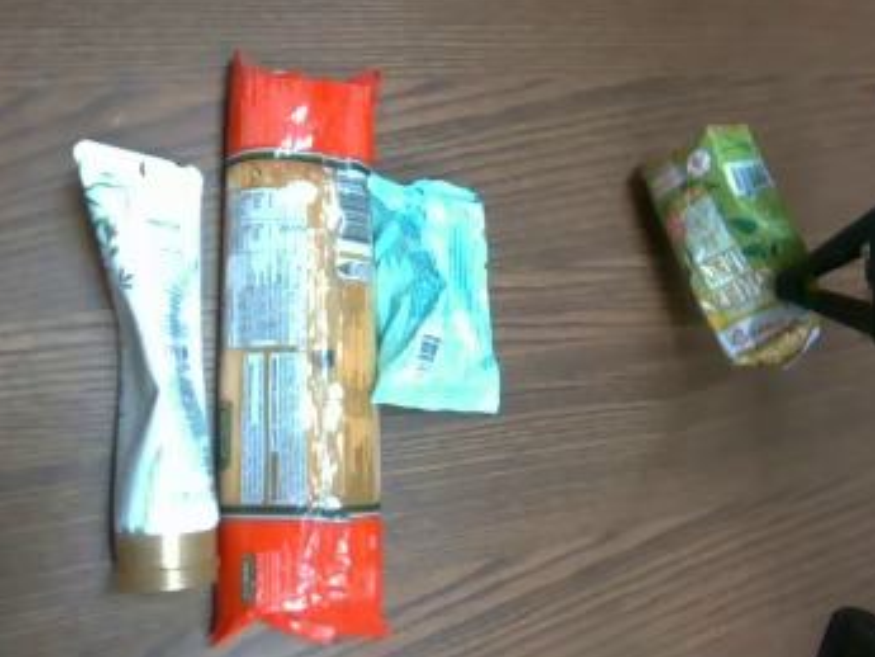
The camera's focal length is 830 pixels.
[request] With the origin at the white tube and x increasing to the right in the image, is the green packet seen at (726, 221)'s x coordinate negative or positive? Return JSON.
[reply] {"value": "positive"}
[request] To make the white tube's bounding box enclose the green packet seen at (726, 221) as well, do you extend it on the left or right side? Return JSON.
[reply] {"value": "right"}
